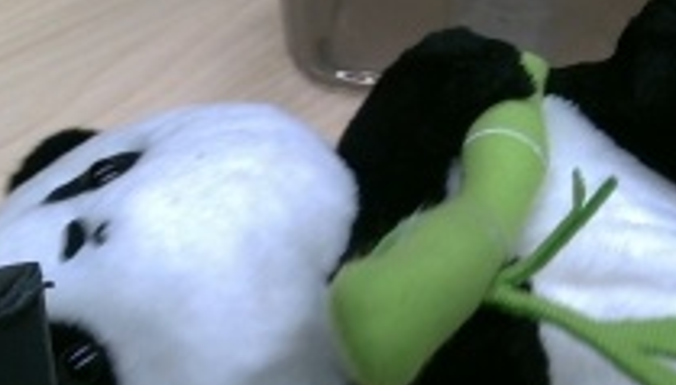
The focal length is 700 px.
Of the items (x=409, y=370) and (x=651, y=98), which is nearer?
(x=409, y=370)

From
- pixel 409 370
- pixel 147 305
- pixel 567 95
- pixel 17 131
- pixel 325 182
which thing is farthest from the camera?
pixel 17 131

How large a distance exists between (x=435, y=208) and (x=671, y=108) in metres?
0.073

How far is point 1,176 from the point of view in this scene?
0.288 meters

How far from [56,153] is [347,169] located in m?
0.091

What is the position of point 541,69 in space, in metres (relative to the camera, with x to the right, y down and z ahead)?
(0.053, -0.032, 0.186)

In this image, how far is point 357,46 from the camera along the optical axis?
0.965ft

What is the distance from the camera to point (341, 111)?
0.317m

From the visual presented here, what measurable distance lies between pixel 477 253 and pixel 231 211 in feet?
0.173

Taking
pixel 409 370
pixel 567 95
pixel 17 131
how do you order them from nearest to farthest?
pixel 409 370 < pixel 567 95 < pixel 17 131

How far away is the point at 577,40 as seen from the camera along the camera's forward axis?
27.1cm

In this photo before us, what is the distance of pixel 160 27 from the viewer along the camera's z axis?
0.345m

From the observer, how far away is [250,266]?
14.2 cm

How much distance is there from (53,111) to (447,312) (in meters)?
0.250

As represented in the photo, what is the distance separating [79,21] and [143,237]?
9.45 inches

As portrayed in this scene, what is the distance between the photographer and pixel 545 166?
162 millimetres

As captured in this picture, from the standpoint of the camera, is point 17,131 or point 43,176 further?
point 17,131

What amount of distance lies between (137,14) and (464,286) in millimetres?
282

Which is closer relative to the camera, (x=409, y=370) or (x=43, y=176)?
(x=409, y=370)

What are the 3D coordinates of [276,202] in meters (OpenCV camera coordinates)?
(-0.013, 0.002, 0.152)

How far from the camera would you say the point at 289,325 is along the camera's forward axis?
141mm

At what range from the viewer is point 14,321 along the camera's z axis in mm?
74

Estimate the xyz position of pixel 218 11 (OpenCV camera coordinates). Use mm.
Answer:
(-59, -89, 355)
